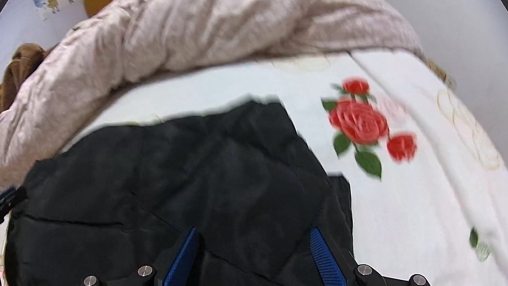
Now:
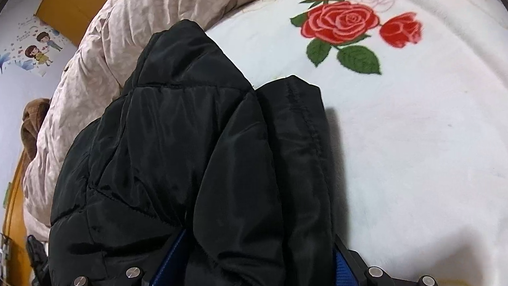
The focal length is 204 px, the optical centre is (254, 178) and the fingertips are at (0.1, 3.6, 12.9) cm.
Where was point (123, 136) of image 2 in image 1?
[201, 175]
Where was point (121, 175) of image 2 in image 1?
[191, 209]
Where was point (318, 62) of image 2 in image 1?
[340, 155]
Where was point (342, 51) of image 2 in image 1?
[358, 152]
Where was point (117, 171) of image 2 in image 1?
[187, 204]
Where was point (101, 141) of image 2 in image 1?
[166, 164]
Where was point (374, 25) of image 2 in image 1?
[384, 136]
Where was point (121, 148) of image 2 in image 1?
[196, 186]
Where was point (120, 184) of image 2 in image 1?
[187, 218]
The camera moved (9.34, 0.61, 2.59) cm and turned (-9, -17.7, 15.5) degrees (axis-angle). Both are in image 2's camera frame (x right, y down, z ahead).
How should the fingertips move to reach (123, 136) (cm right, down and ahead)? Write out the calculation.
Match in image 1: (201, 175)
Lens distortion: too large to triangulate
Estimated depth ≈ 11.4 cm
Right of the camera ≈ -8.8 cm
Down from the camera ≈ -2.9 cm
From the fingertips = (right, down, depth) - fingertips = (-8.8, -2.9, 11.4) - (0.1, 3.6, 12.9) = (-8.9, -6.5, -1.5) cm
Would closing now pinch that exact spot? no
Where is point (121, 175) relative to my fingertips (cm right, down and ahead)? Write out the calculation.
Match in image 1: (191, 209)
Lens distortion: too large to triangulate
Estimated depth ≈ 11.1 cm
Right of the camera ≈ -8.6 cm
Down from the camera ≈ -0.2 cm
From the fingertips = (right, down, depth) - fingertips = (-8.6, -0.2, 11.1) - (0.1, 3.6, 12.9) = (-8.7, -3.8, -1.8) cm
Would closing now pinch that exact spot? no
